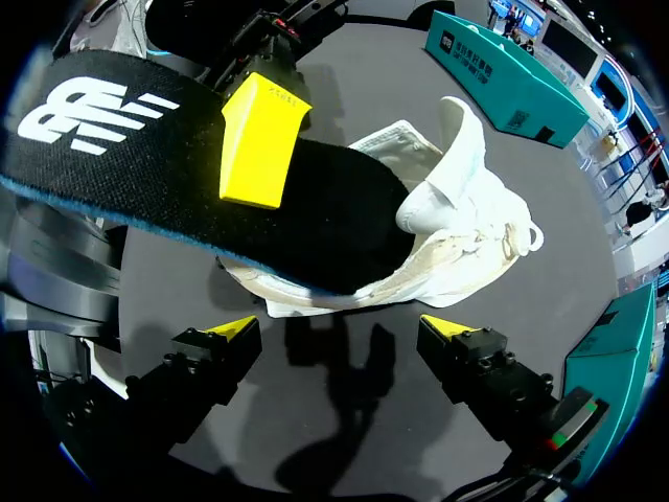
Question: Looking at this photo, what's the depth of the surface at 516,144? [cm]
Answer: Roughly 28.1 cm.

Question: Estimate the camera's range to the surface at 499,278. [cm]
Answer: Roughly 19.9 cm.

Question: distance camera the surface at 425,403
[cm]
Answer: Roughly 15.7 cm.

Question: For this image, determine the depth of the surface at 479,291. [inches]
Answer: Roughly 7.7 in.

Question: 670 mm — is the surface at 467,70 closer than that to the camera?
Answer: Yes.

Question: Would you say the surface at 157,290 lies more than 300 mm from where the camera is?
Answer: No.

